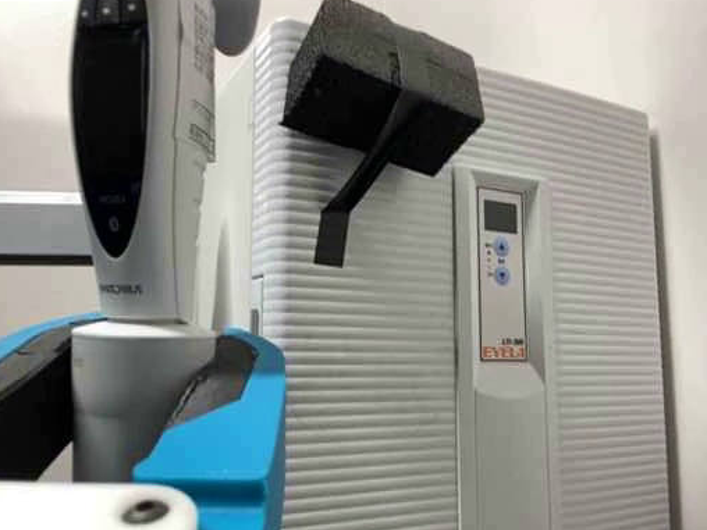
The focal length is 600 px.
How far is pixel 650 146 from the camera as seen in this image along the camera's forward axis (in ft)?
1.654

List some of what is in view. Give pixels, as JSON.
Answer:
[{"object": "pipette", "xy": [139, 139]}]

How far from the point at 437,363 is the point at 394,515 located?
0.093 meters

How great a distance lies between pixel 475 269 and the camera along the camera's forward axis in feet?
1.286

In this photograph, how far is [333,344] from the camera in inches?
13.98

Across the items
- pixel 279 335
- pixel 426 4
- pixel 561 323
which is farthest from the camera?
pixel 426 4

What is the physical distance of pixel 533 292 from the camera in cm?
40.3

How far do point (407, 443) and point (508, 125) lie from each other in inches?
8.87

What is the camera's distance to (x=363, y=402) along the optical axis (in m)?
0.356

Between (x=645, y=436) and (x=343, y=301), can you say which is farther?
(x=645, y=436)

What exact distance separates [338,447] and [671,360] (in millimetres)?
281

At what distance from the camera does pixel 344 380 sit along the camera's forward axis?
35.4 centimetres

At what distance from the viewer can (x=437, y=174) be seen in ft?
1.286

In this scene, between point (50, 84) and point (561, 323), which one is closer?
point (561, 323)

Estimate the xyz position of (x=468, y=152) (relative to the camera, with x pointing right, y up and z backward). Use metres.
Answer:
(0.076, 0.075, -0.410)

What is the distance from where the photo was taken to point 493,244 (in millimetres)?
399

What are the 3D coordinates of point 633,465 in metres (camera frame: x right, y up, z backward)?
(0.194, -0.140, -0.424)

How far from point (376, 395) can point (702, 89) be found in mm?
341
